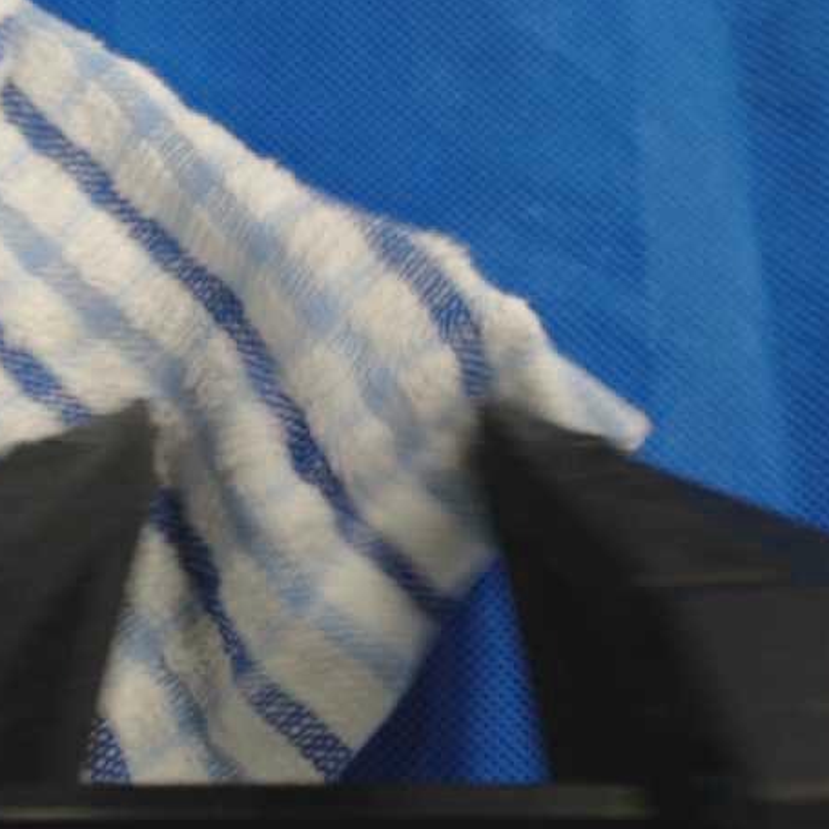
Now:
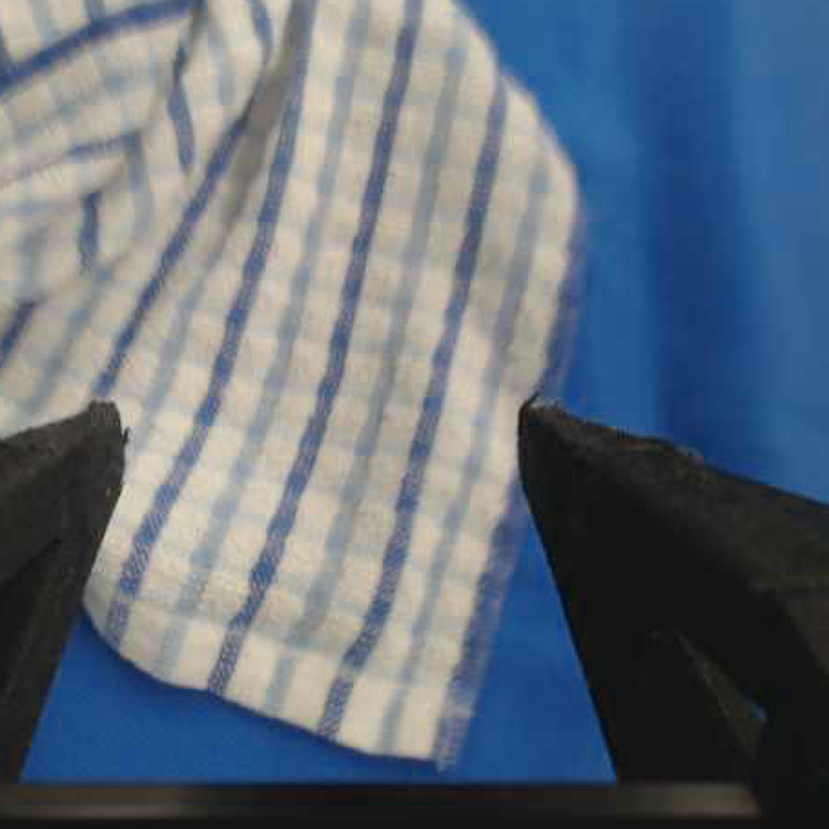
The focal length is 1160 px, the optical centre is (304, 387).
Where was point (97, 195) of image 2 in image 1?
out of view
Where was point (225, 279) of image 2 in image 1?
out of view
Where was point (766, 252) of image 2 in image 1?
out of view
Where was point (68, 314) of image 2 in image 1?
out of view
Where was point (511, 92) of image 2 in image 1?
out of view
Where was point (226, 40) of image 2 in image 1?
out of view
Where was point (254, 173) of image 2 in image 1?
out of view
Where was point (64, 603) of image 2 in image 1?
on the gripper
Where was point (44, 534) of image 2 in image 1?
on the gripper
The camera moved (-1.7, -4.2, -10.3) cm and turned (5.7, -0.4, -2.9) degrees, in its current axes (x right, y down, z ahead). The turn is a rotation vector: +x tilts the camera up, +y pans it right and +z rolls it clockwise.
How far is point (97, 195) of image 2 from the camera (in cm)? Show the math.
Same point in image 1: out of view, so can't triangulate
Depth ≈ 28.8 cm
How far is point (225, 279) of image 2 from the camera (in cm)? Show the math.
Same point in image 1: out of view, so can't triangulate
Depth ≈ 29.5 cm
